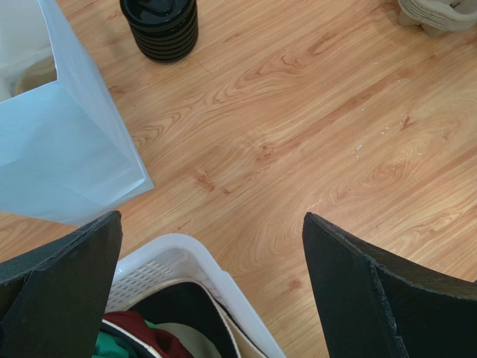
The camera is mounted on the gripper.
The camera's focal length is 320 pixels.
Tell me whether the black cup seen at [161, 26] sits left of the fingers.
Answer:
Yep
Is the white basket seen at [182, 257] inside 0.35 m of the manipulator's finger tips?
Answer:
Yep
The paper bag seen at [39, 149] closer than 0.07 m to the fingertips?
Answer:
Nope
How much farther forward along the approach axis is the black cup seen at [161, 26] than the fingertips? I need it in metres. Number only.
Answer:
0.297
